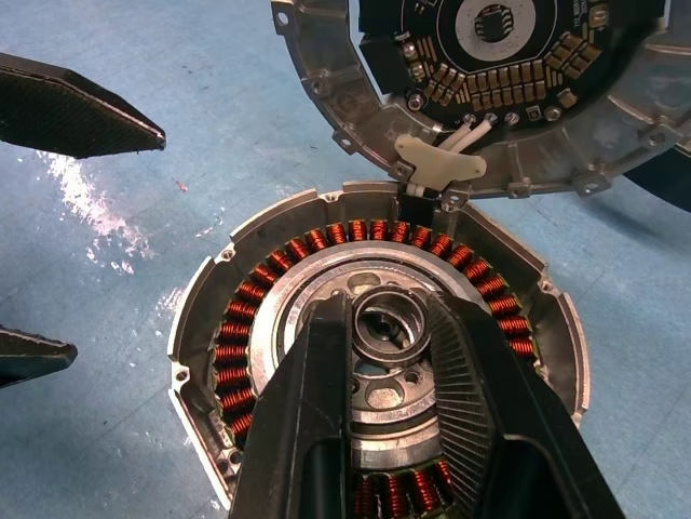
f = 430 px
the open motor housing near (x=378, y=378) z distance from camera: 9.7 cm.
point (x=591, y=277) depth estimate: 15.3 cm.
nearest to cam (point (x=117, y=297)|point (x=506, y=291)): Point (x=506, y=291).
measured distance the open motor housing near (x=378, y=378) to point (x=341, y=67): 7.5 cm.
point (x=354, y=474) compared to point (x=641, y=338), nearer: Point (x=354, y=474).
viewer distance to point (x=341, y=67): 10.5 cm.
Distance (point (x=664, y=20), point (x=506, y=291)): 7.0 cm.
point (x=664, y=20) depth value: 7.8 cm.
